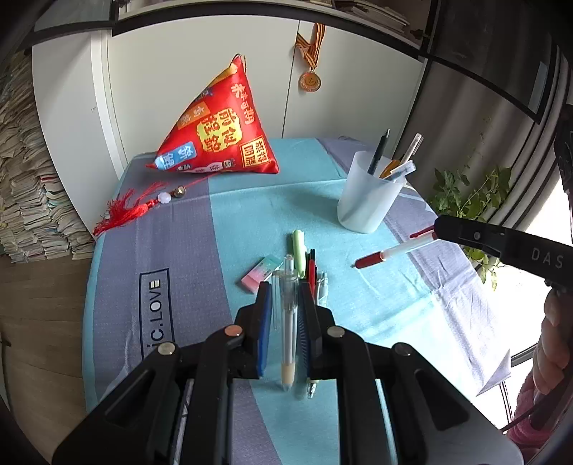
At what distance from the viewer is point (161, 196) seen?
0.29 m

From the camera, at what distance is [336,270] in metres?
0.26

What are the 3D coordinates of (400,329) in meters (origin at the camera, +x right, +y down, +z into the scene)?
(0.129, 0.110, 0.211)

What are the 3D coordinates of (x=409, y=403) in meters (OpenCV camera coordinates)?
(0.036, 0.050, 0.042)

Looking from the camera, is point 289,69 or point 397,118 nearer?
point 289,69

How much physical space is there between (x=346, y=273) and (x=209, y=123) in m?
0.27

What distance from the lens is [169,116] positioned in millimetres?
495

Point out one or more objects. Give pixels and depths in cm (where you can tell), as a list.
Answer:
- clear pen (322, 286)
- green highlighter (298, 250): 25.8 cm
- red pyramid cushion (222, 140): 27.9 cm
- red pen (312, 268): 24.2 cm
- medal (310, 81): 53.4 cm
- pink-green eraser (263, 274): 23.0 cm

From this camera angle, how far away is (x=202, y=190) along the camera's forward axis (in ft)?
1.04

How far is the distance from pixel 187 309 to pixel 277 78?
24.20 inches

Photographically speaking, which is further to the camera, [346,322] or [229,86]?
[229,86]

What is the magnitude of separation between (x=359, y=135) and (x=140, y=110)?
2.489ft

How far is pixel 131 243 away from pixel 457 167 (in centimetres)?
97.3

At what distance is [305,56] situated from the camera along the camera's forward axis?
0.46m

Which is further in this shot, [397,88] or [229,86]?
[397,88]

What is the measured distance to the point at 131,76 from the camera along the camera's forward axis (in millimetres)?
353

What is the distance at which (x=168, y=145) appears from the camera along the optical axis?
0.811ft

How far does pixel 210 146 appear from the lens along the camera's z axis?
0.898ft
